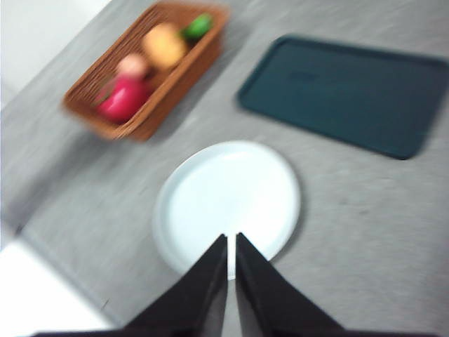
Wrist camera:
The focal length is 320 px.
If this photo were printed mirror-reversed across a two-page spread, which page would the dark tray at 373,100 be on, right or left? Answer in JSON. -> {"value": "left"}
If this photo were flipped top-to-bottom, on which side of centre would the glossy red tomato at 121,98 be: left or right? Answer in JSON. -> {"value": "left"}
